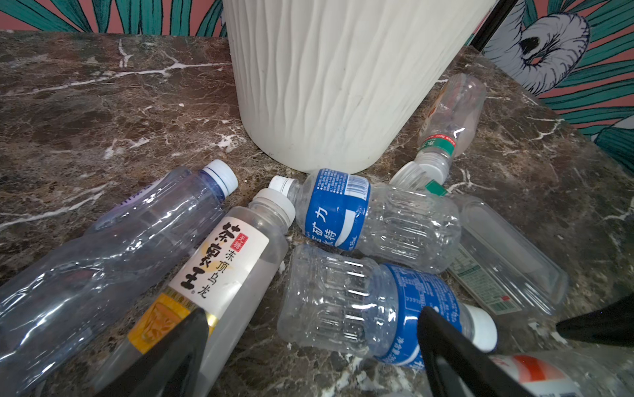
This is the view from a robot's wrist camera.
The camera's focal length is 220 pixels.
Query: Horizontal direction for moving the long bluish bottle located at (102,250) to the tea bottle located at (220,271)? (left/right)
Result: right
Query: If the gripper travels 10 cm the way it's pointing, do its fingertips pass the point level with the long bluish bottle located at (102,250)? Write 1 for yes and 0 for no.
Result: 1
